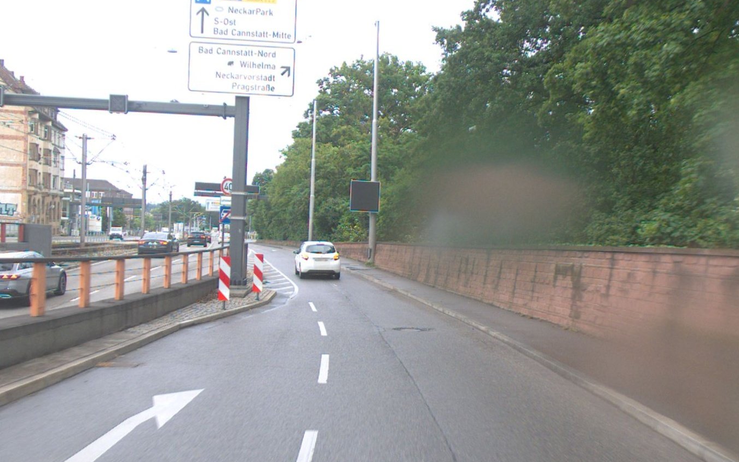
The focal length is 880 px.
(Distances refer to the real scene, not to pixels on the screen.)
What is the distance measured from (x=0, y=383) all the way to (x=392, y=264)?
100ft

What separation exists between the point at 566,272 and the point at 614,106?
3.77 m

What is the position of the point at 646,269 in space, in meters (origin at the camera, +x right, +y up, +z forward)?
(4.62, -0.61, 14.57)

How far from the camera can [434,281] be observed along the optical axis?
31.6 metres

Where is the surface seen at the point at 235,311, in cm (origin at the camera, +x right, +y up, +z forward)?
(-328, -188, 2173)

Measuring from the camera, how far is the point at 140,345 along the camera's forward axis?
14821mm

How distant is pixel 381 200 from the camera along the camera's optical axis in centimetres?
4469

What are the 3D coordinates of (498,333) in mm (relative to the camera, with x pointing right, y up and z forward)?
(2659, -2000, 17981)

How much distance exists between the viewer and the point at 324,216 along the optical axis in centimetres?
7429

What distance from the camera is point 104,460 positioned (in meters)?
7.37

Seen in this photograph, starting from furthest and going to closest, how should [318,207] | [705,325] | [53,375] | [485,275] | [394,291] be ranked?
[318,207]
[394,291]
[485,275]
[705,325]
[53,375]

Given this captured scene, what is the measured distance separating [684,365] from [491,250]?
1250 cm

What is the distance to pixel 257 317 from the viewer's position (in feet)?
69.7

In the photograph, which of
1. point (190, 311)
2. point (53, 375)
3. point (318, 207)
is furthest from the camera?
point (318, 207)

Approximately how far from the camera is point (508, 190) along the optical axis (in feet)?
85.8

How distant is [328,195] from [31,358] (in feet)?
227

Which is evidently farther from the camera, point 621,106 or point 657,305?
point 621,106

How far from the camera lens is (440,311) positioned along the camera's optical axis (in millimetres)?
23502

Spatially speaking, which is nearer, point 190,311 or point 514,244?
point 190,311

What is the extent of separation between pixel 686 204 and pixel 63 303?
19.6 meters

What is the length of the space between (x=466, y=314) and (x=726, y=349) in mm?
10943

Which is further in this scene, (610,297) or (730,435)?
(610,297)

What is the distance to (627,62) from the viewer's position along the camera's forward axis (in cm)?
1925
